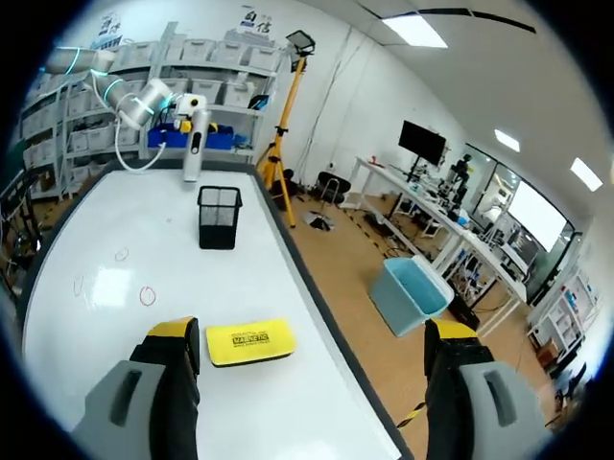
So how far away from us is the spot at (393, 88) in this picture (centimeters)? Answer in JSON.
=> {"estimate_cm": 242.3}
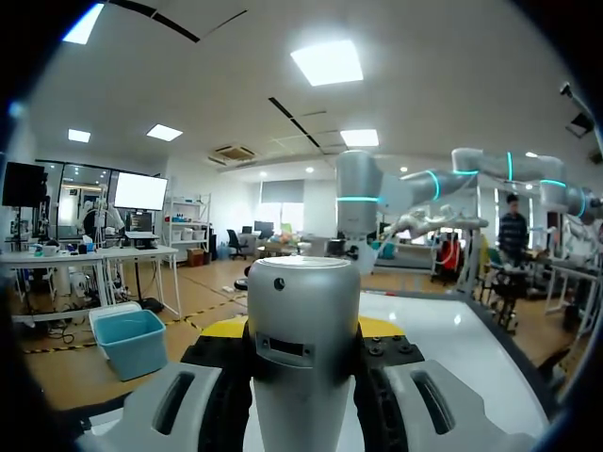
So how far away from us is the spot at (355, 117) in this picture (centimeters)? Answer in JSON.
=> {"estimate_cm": 249.7}
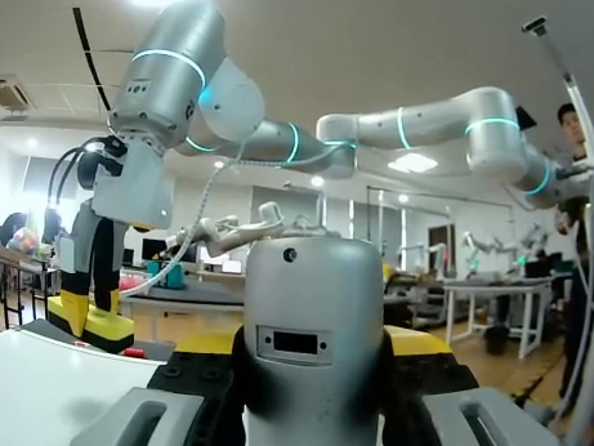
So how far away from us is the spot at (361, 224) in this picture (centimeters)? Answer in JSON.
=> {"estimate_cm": 532.0}
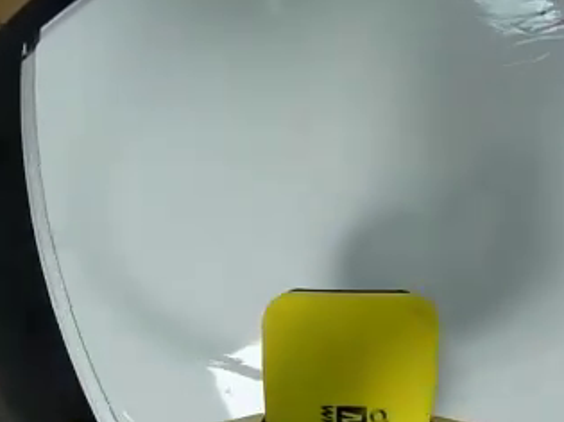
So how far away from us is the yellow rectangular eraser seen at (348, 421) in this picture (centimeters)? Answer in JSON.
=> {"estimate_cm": 8.4}
